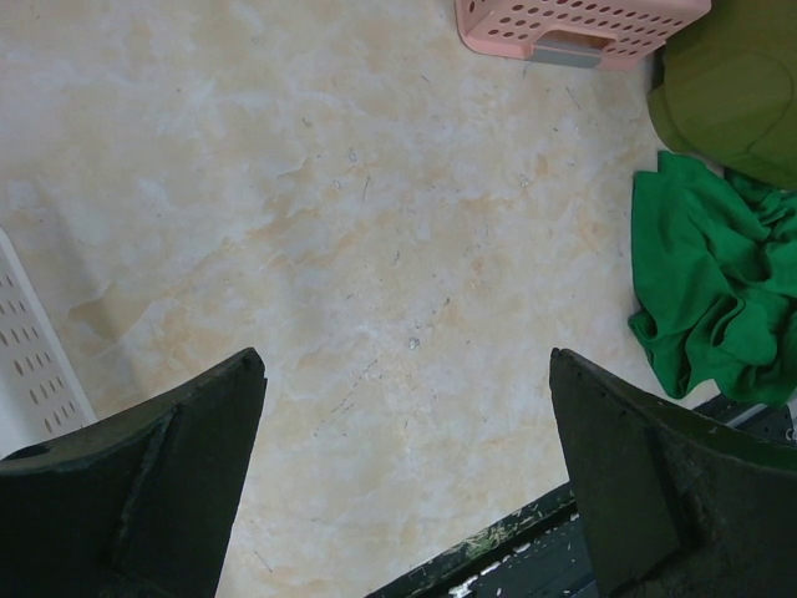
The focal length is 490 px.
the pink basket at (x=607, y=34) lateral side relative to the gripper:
right
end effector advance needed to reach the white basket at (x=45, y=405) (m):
0.026
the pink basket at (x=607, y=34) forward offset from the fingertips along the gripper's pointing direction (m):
0.359
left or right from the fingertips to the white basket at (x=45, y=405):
left
